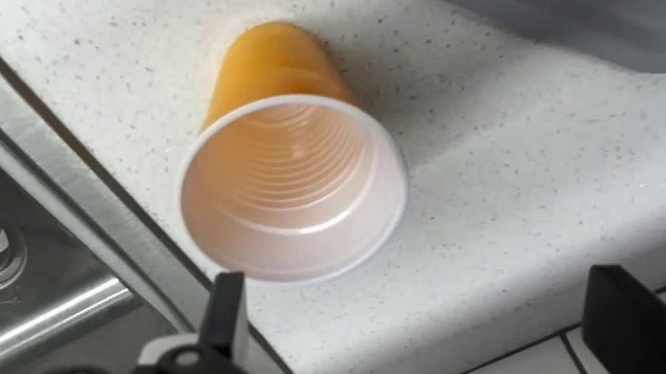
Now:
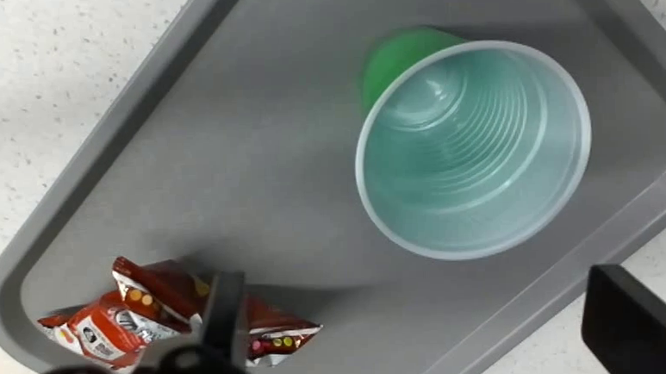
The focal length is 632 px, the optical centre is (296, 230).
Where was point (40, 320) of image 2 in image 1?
out of view
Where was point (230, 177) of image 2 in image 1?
out of view
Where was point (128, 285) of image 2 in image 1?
out of view
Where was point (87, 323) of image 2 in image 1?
out of view
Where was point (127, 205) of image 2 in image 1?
out of view
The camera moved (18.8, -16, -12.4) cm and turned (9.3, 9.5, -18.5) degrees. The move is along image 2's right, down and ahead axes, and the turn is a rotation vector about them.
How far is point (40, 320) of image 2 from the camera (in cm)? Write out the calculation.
Match in image 1: out of view, so can't triangulate
Estimated depth ≈ 42.3 cm
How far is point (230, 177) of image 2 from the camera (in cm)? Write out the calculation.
Match in image 1: out of view, so can't triangulate
Estimated depth ≈ 38.6 cm
